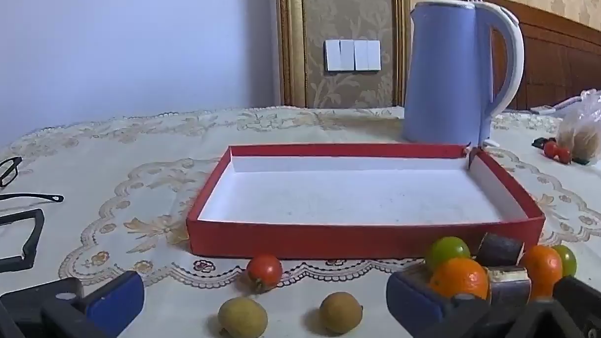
**To drag a cursor across this photo from the small red tomato at pixel (263,270) to the green fruit at pixel (450,247), which way would you move the mouse, right or left?**
right

**Is the green fruit at pixel (450,247) less or more of a hazard to an arm working on the left side of the view than to one on the right?**
less

